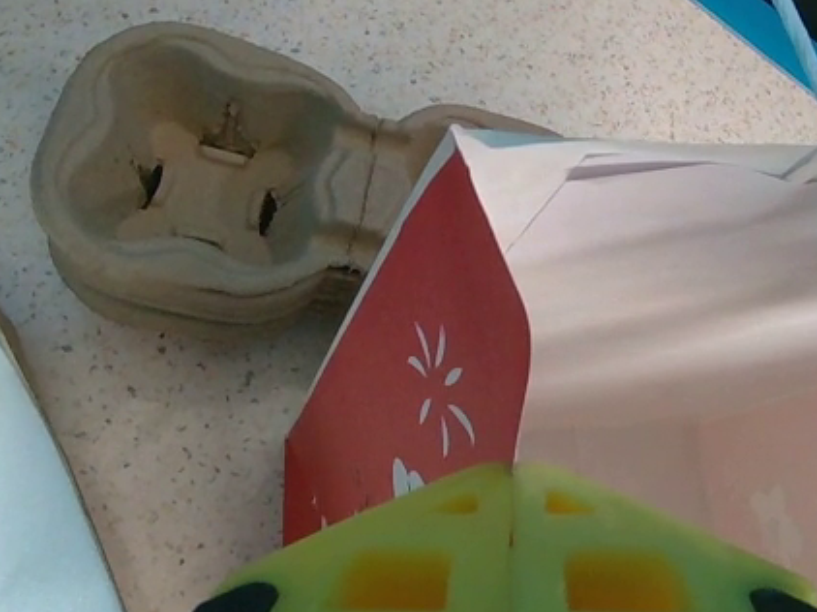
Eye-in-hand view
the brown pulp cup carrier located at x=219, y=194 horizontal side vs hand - left
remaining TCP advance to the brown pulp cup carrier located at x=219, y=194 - 20.8 cm
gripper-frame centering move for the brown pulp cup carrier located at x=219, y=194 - left: 11.9 cm and down: 5.4 cm
